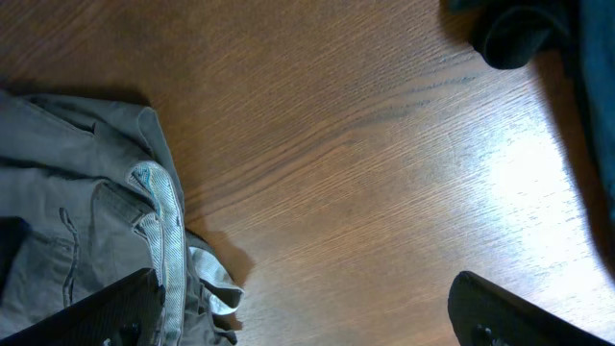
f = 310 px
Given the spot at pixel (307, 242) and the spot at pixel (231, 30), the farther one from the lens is the spot at pixel (307, 242).
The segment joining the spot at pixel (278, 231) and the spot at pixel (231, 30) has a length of 0.172 m.
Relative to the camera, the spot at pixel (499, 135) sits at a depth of 0.237 m.
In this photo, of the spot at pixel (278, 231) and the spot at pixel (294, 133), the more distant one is the spot at pixel (278, 231).
